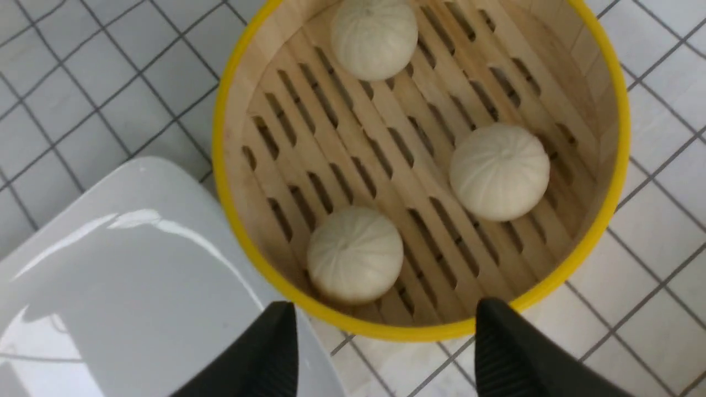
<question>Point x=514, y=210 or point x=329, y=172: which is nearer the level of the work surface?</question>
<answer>point x=329, y=172</answer>
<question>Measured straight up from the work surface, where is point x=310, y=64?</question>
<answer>2.9 cm</answer>
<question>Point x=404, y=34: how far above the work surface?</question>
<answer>5.6 cm</answer>
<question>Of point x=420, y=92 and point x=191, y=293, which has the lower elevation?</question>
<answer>point x=191, y=293</answer>
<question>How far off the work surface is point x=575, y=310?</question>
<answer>0.0 cm</answer>
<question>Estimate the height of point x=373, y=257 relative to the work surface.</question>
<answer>5.9 cm</answer>
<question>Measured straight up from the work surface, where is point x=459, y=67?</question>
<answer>2.9 cm</answer>
